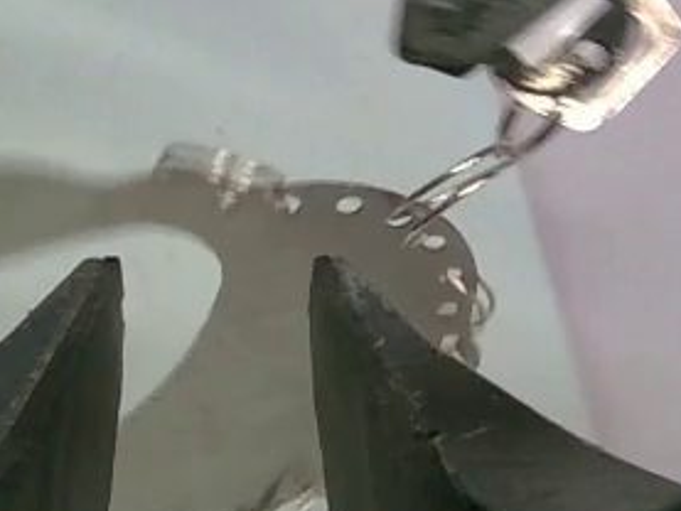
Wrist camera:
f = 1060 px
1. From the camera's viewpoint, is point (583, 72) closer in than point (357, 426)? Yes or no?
no
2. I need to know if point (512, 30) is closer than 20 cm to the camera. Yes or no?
yes
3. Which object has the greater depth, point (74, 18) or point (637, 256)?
point (637, 256)
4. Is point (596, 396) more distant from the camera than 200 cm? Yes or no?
no
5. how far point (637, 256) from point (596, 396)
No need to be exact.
about 10 cm
